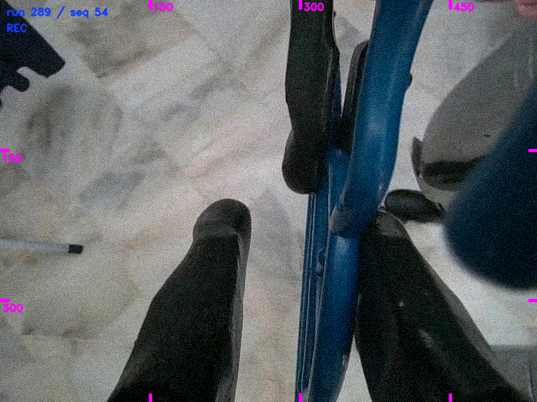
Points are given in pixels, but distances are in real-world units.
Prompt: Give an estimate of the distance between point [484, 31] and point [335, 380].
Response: My estimate is 104.6 centimetres.

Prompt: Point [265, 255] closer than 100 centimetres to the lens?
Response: yes

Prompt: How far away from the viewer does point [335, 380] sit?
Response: Looks like 7.5 centimetres.

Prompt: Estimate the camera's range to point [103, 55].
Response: Estimated at 96.5 centimetres.

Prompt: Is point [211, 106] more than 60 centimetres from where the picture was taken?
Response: yes

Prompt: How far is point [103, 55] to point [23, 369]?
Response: I'd say 85.7 centimetres.

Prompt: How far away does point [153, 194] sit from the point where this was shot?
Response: It's 84.1 centimetres away.

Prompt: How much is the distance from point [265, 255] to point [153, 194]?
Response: Approximately 32.1 centimetres.

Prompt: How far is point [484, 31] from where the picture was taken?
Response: That's 85.2 centimetres.

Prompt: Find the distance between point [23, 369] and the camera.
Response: It's about 81.2 centimetres away.

